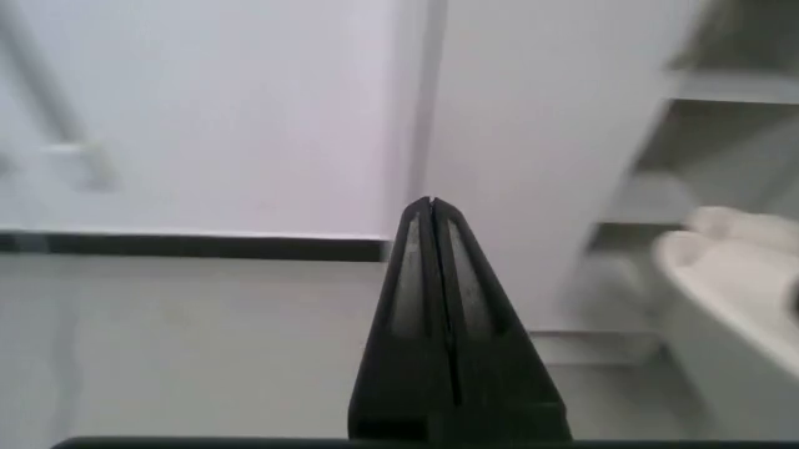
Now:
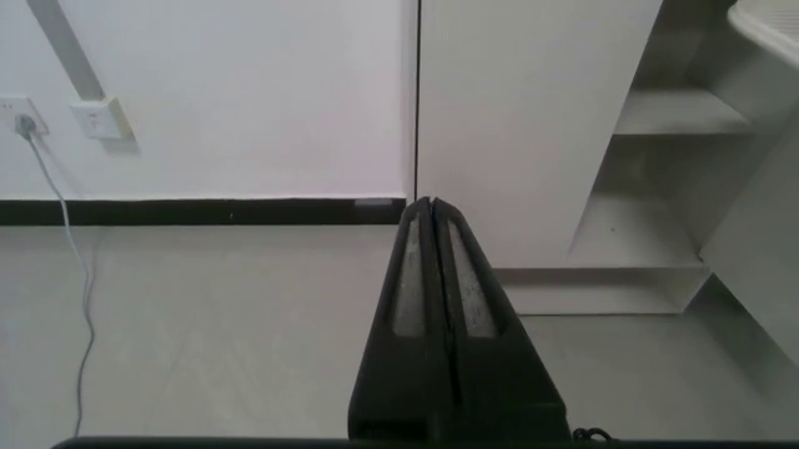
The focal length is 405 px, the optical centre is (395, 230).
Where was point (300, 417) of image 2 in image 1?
out of view
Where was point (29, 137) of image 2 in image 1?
out of view
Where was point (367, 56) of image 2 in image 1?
[354, 122]
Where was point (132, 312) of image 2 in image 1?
[117, 351]
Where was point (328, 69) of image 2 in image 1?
[315, 130]
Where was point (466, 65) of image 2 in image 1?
[451, 191]
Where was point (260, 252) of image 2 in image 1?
[241, 288]
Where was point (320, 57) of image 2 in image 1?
[307, 120]
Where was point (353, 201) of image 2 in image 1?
[333, 241]
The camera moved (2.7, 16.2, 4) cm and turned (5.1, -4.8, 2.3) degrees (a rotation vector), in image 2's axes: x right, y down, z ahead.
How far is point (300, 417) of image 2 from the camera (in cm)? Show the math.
Same point in image 1: out of view, so can't triangulate
Depth by eye ≈ 58.8 cm
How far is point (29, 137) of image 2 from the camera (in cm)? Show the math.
Same point in image 1: out of view, so can't triangulate
Depth by eye ≈ 72.1 cm
